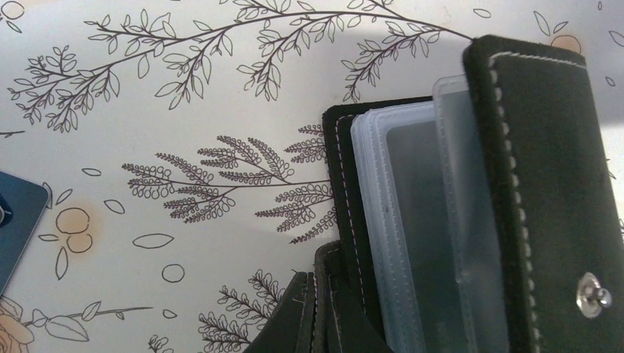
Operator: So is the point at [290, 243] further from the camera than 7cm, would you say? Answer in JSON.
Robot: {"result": true}
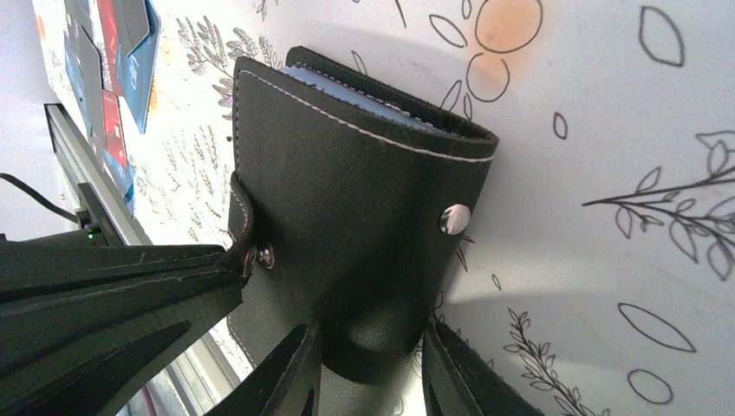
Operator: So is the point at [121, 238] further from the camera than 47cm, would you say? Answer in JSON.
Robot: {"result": false}
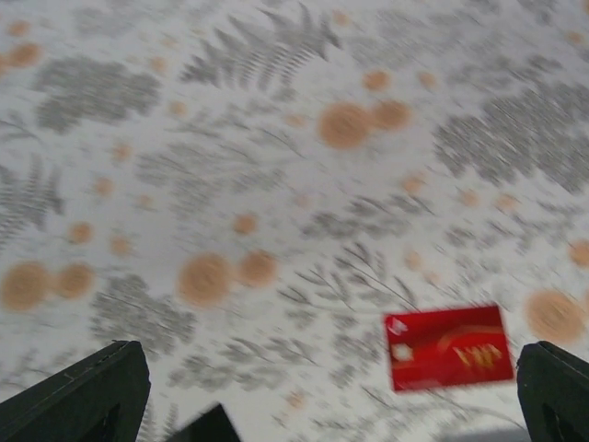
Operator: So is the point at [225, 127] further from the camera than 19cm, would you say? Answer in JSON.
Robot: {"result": true}
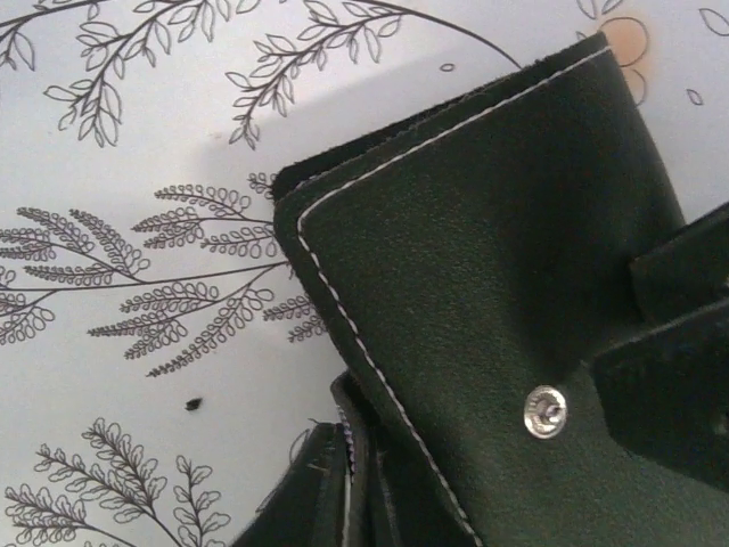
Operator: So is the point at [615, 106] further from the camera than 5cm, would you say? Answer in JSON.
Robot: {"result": true}
